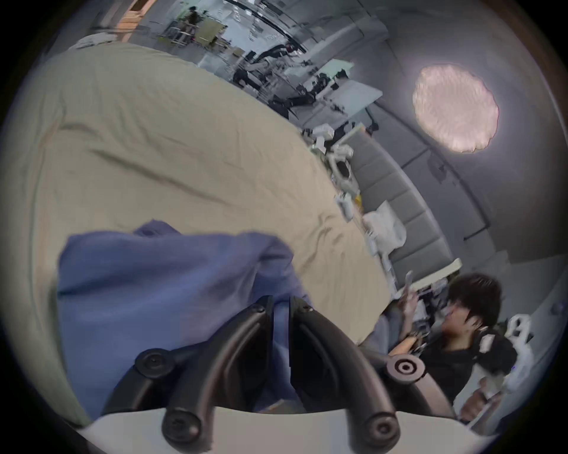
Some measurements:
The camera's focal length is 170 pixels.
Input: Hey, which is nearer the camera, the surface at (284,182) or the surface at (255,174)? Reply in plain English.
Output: In the comparison between the surface at (284,182) and the surface at (255,174), the closer to the camera is the surface at (255,174).
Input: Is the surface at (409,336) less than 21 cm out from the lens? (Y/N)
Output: N
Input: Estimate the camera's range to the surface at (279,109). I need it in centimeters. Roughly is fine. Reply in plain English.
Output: The surface at (279,109) has a depth from the camera of 212 cm.
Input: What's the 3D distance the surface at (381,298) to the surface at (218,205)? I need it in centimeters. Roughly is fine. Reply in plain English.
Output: The distance of the surface at (381,298) from the surface at (218,205) is about 55 cm.
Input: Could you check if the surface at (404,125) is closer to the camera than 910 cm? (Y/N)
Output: Y
